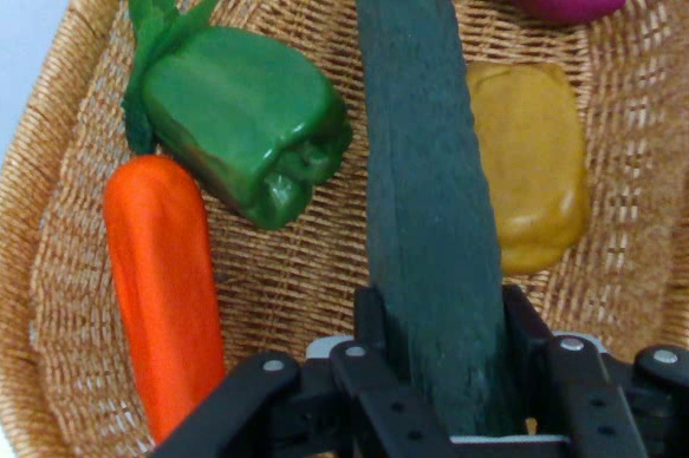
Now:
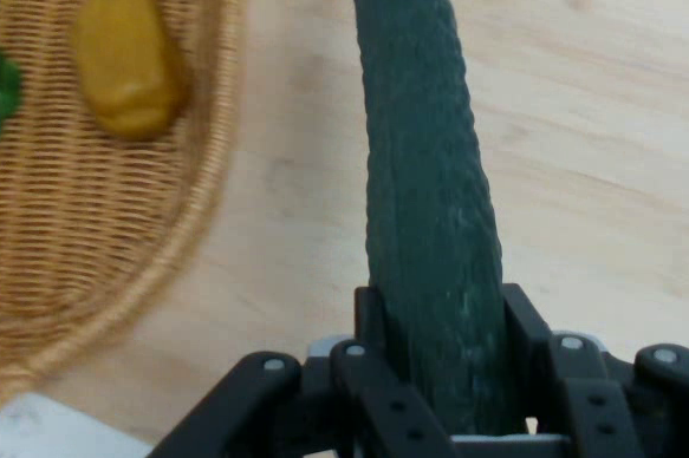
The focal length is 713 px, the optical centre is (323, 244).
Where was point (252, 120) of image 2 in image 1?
hidden
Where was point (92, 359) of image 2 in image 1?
out of view
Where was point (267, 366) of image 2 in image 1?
on the gripper
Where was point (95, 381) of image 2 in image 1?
out of view
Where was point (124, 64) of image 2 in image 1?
[525, 180]
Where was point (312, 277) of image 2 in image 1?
out of view
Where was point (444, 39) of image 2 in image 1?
moved
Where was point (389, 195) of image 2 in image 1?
moved
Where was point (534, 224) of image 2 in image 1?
out of view
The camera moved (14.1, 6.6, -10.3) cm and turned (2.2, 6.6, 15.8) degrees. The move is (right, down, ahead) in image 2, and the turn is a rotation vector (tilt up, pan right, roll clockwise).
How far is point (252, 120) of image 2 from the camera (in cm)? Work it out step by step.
Same point in image 1: hidden, so can't triangulate
Depth ≈ 42.5 cm
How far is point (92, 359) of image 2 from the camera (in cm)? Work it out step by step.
Same point in image 1: out of view, so can't triangulate
Depth ≈ 38.9 cm
